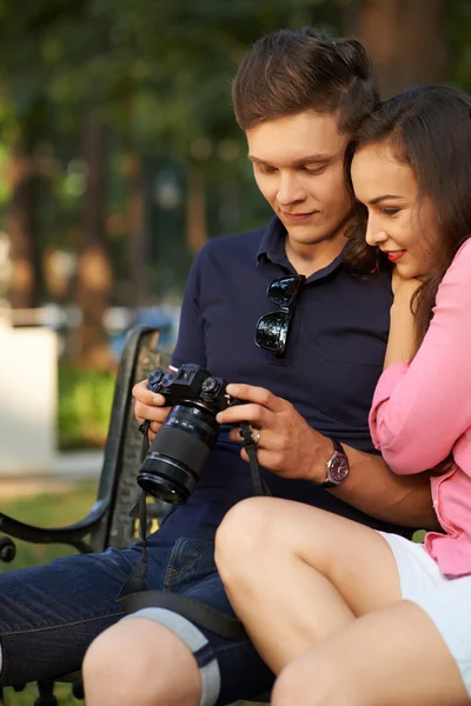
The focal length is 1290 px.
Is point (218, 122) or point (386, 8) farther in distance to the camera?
point (218, 122)

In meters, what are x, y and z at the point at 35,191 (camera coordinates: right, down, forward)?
(-3.17, -2.57, 20.55)

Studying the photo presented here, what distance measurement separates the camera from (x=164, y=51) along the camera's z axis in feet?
45.4

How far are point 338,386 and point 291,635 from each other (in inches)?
33.8

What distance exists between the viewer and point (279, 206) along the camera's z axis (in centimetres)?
323

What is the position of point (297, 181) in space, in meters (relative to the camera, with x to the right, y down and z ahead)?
(0.15, -0.42, 3.18)

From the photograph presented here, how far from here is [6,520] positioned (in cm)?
355

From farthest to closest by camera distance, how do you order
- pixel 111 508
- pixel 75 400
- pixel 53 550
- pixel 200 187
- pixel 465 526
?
1. pixel 200 187
2. pixel 75 400
3. pixel 53 550
4. pixel 111 508
5. pixel 465 526

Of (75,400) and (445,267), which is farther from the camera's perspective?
(75,400)

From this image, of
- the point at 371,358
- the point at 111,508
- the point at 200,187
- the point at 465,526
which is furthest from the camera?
the point at 200,187

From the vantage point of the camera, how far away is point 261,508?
8.52ft

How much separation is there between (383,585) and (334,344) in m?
0.78

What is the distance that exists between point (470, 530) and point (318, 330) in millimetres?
786

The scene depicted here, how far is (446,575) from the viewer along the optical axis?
266 cm

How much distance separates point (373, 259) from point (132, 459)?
1.16m

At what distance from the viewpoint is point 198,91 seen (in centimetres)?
1390

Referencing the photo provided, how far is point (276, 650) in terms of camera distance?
2.54 metres

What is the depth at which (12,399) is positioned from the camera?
11.4 metres

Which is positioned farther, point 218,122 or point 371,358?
point 218,122

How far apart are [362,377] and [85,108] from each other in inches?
512

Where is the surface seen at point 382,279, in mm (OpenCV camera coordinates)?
(372, -187, 3279)

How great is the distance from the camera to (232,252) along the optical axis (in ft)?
11.6

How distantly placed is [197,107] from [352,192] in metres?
10.7
